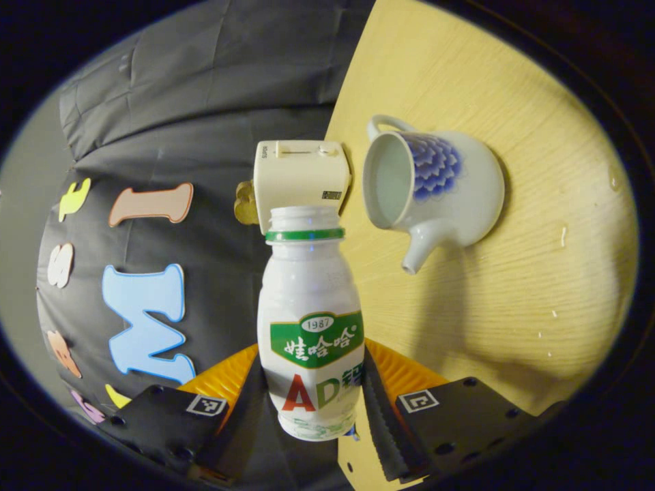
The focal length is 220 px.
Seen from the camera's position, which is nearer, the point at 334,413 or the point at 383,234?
the point at 334,413

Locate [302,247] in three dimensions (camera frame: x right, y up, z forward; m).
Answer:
(-0.010, -0.001, 0.090)

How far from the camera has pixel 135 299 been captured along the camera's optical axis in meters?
0.39

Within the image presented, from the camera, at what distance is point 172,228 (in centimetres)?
49.0

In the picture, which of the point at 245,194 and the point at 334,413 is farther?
the point at 245,194

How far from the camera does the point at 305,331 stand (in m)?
0.08

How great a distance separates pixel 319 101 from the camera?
0.59 m

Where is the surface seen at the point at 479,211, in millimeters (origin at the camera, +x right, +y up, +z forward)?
(83, 21, 95)

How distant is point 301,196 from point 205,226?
1.043 ft

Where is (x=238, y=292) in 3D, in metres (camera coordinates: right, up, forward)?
(-0.203, -0.123, 0.461)

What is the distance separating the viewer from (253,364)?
0.09 meters

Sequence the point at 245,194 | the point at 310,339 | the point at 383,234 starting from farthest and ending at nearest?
the point at 245,194
the point at 383,234
the point at 310,339

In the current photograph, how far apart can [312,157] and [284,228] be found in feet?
0.98

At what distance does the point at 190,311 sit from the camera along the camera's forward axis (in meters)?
0.41

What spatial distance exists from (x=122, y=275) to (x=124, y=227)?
0.18 metres

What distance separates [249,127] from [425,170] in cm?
66.3

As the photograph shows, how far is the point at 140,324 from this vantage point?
372mm

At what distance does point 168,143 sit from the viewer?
0.53m

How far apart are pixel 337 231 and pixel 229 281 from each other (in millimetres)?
449

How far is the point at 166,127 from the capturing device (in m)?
0.50

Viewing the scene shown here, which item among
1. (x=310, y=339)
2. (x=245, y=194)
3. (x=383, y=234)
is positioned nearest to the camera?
(x=310, y=339)

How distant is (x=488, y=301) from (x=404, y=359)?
72 millimetres

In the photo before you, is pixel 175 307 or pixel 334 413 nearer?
pixel 334 413
